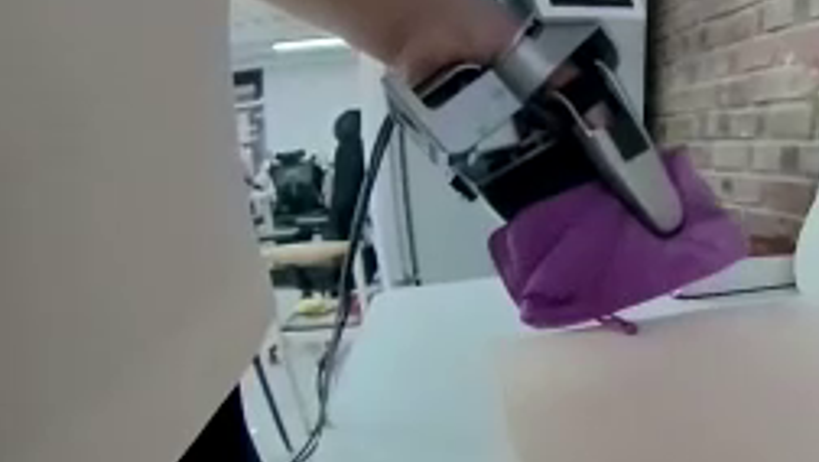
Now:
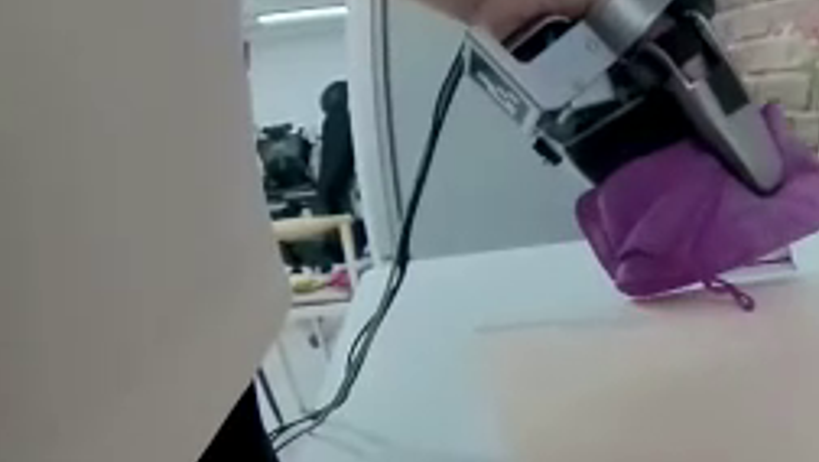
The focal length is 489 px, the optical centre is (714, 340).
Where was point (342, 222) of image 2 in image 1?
[351, 248]
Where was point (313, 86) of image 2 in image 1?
[327, 114]
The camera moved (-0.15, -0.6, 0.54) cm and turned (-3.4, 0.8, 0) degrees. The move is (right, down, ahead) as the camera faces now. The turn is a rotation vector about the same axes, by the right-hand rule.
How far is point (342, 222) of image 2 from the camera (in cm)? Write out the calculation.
In image 1: (351, 248)
Lens distortion: too large to triangulate
Estimated depth ~ 137.3 cm
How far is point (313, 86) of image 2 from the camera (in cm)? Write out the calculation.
In image 1: (327, 114)
Lens distortion: too large to triangulate
Estimated depth ~ 364.6 cm
